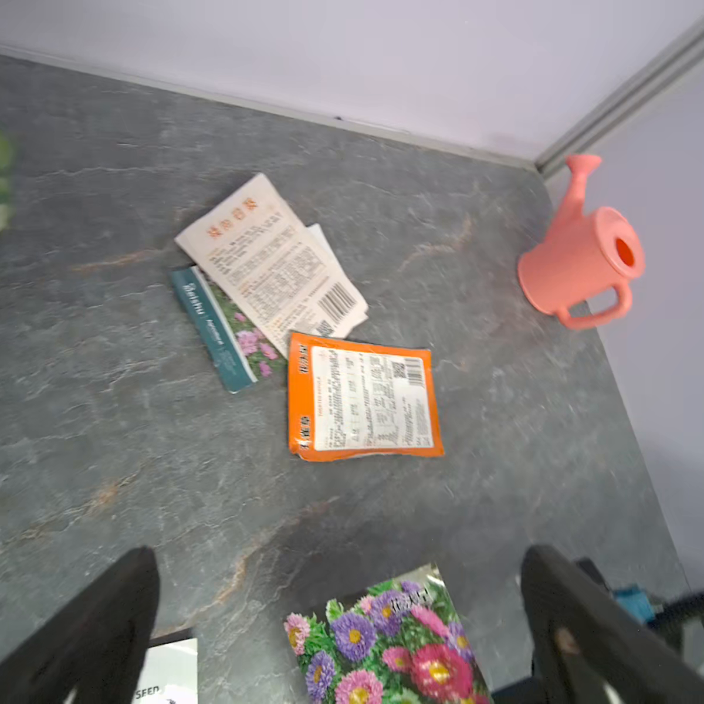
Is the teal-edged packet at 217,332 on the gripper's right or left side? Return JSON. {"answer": "left"}
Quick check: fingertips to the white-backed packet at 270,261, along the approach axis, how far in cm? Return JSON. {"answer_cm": 32.3}
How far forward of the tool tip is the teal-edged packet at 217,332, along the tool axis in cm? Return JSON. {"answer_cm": 25.6}
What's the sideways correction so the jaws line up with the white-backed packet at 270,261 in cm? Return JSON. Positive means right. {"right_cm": -6.0}
